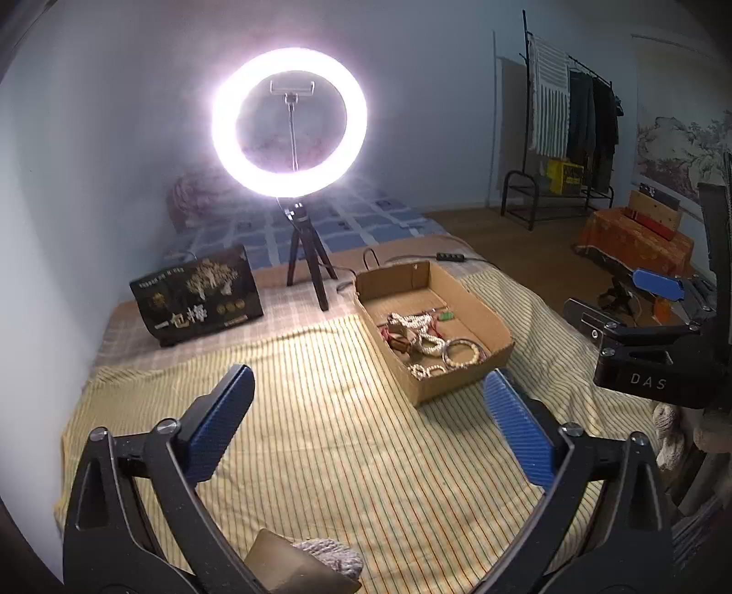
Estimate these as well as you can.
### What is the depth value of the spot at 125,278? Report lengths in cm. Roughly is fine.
60 cm

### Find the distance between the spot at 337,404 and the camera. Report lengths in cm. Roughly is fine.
35 cm

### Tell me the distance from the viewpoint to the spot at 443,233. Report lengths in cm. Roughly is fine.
86 cm

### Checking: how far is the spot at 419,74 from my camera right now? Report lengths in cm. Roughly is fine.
145 cm

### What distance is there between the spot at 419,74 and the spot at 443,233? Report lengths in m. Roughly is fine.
1.38 m

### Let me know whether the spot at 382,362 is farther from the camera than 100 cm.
no

